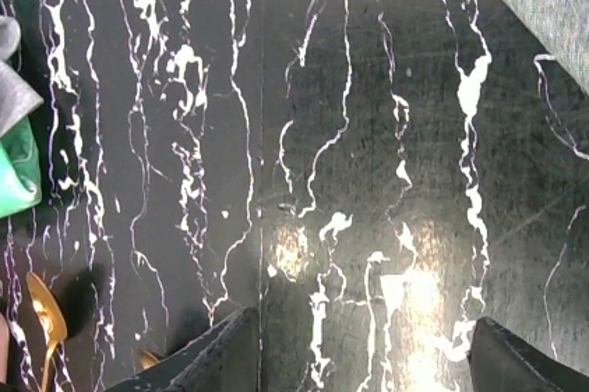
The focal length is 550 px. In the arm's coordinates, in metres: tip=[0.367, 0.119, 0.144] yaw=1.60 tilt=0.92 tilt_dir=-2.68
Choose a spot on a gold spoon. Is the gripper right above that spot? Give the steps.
Gold spoon: pixel (45, 306)
Going straight down, the gripper lands at: (495, 280)
Error right in the image ≈ -0.334 m
Error up in the image ≈ -0.031 m
Image right, in the arm's axes = (cos(yaw), sin(yaw)) = (cos(1.60), sin(1.60)) = (-0.029, 1.000)
Image up, in the arm's axes = (-sin(yaw), cos(yaw)) = (-1.000, -0.029)
Move = error right × image right + error up × image up = -0.334 × (-0.029, 1.000) + (-0.031) × (-1.000, -0.029) = (0.041, -0.333) m
New position = tip + move = (0.367, 0.119) + (0.041, -0.333) = (0.408, -0.214) m
Distance to move = √(0.041² + (-0.333)²) = 0.336 m
Lined up (within 0.02 m)? 0.336 ≥ 0.02, so no
